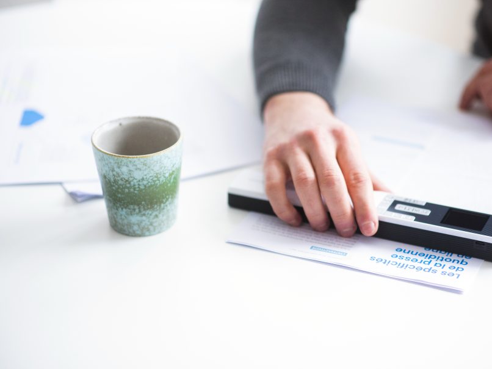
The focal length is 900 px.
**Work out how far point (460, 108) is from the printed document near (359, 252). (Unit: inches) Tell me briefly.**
About 12.9 inches.

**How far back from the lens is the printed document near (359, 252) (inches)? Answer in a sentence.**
Its depth is about 29.1 inches.

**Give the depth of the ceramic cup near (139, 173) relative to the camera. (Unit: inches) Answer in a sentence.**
It's roughly 27.8 inches from the lens.

